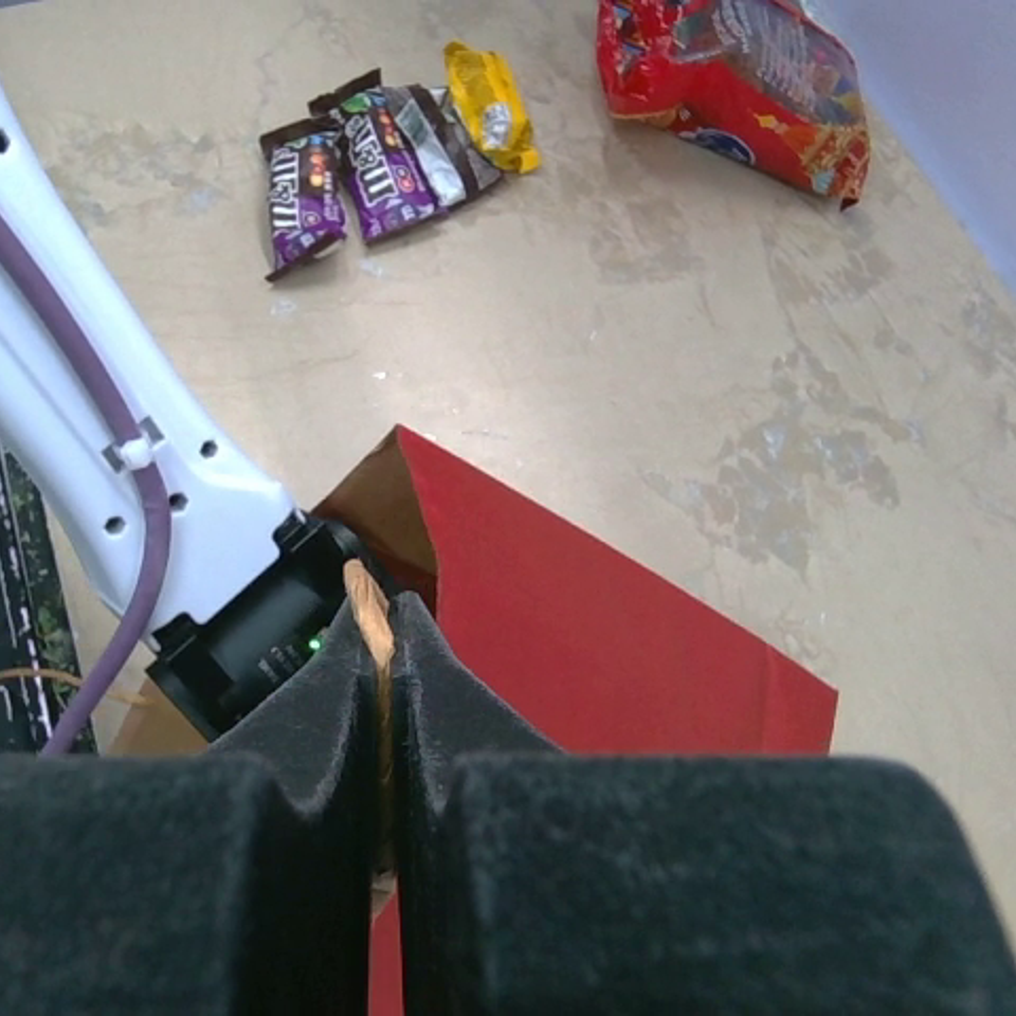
Q: Grasp planning: width of the yellow wrapper? Report lengths in cm. Format: JSON
A: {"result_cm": 4.4}
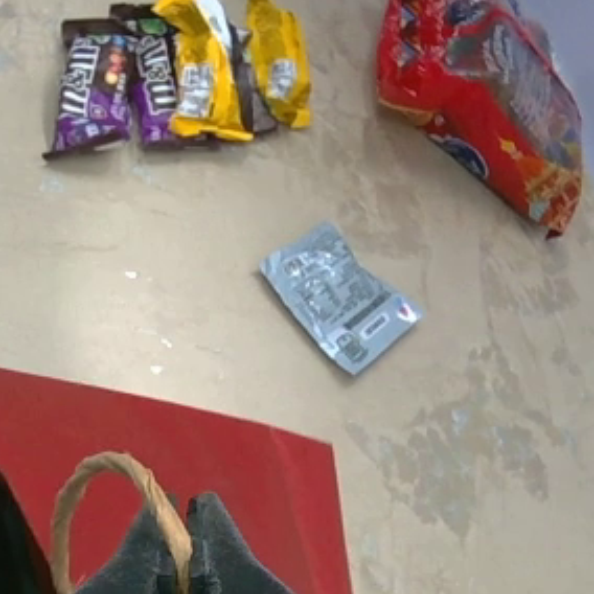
Q: Grasp planning: width of the crinkled silver-grey packet at 346,306? Report lengths in cm. Format: JSON
A: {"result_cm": 10.4}
